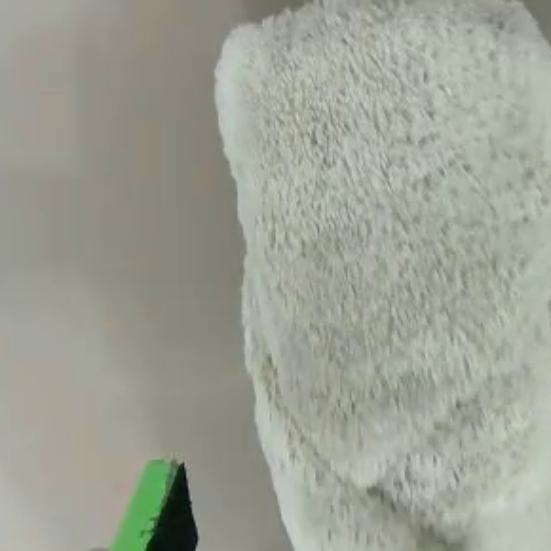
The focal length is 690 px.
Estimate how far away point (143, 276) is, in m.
0.23
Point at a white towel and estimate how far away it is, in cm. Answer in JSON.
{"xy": [398, 118], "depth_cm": 14.4}
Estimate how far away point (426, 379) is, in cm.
15.6
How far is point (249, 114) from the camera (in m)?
0.15
